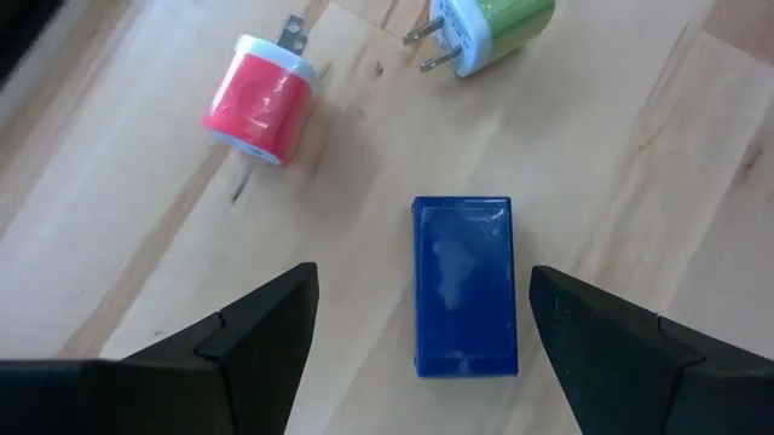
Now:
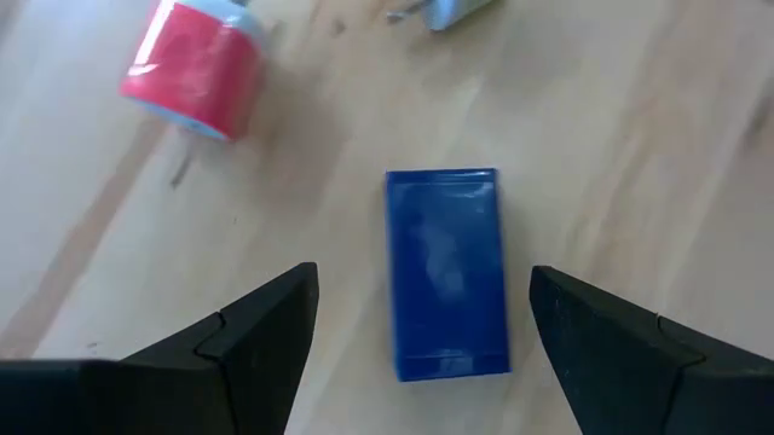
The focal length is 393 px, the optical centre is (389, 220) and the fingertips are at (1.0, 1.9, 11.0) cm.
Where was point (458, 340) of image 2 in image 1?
[471, 344]
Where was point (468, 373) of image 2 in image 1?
[479, 374]
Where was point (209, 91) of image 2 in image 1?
[271, 124]
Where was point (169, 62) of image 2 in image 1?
[241, 101]
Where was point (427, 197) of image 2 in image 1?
[450, 220]
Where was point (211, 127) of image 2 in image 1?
[269, 153]
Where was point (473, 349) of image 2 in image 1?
[484, 353]
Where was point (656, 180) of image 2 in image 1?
[655, 210]
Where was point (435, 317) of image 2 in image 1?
[453, 322]
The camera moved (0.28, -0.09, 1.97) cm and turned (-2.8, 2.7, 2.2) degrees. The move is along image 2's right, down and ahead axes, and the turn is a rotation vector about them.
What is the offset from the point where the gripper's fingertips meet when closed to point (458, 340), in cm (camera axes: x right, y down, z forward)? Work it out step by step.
Same point in image 1: (471, 344)
Lens distortion: small
With the camera's turn undone = (471, 344) rotated by (2.8, -2.7, -2.2) degrees = (455, 319)
Parallax in y = 319 − 340 = -21 px
Pixels from centre = 319 − 220 = 99 px
Depth = (focal length × move down − pixels from centre × move ahead) / parallax = (393 × (-0.09) − 99 × 1.97) / (-21) = (-35.37 − 195.03) / (-21) = -230.4 / (-21) = 11.0 cm
Right of the camera = (x − centre x) × depth / focal length = (458 − 389) × 11.0 / 393 = 1.9 cm
Down from the camera = (y − centre y) × depth / focal length = (340 − 220) × 11.0 / 393 = 3.4 cm
Offset = (right, down, depth) − fingertips = (1.9, 3.4, 11.0) − (1.0, 1.9, 11.0) = (0.9, 1.5, 0.0) cm
Between the fingers? maybe
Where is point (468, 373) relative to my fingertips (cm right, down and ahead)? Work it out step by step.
Same point in image 1: (479, 374)
Lens distortion: small
With the camera's turn undone = (479, 374) rotated by (2.8, -2.7, -2.2) degrees = (464, 348)
Parallax in y = 348 − 373 = -25 px
Pixels from centre = 348 − 220 = 128 px
Depth = (focal length × move down − pixels from centre × move ahead) / parallax = (393 × (-0.09) − 128 × 1.97) / (-25) = (-35.37 − 252.16) / (-25) = -287.53 / (-25) = 11.5 cm
Right of the camera = (x − centre x) × depth / focal length = (468 − 389) × 11.5 / 393 = 2.3 cm
Down from the camera = (y − centre y) × depth / focal length = (373 − 220) × 11.5 / 393 = 4.5 cm
Offset = (right, down, depth) − fingertips = (2.3, 4.5, 11.5) − (1.0, 1.9, 11.0) = (1.3, 2.6, 0.5) cm
Between the fingers? no
